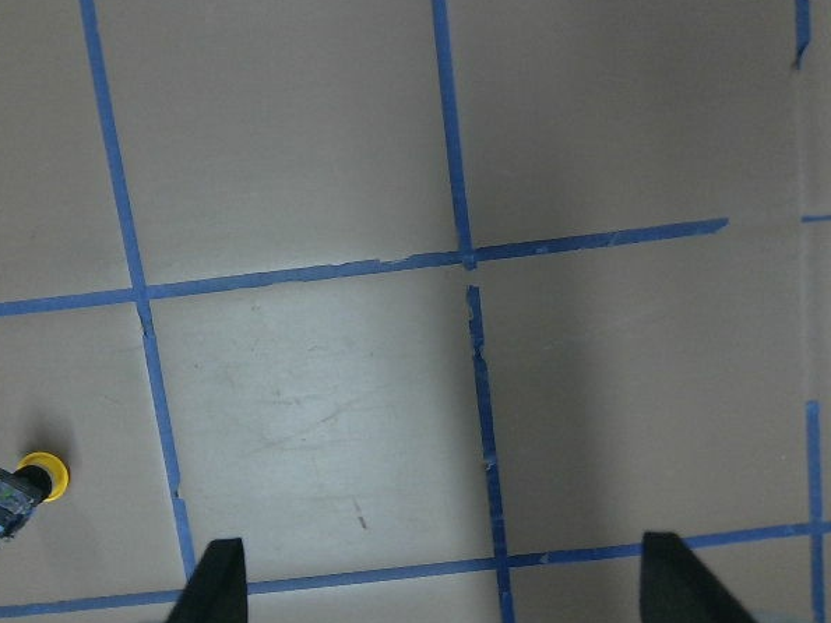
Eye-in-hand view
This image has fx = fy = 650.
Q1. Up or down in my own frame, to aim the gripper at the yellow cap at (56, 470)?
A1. down

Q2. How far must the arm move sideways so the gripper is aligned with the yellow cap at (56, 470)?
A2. left by 10.4 inches

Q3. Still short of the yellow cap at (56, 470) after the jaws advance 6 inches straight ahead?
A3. yes

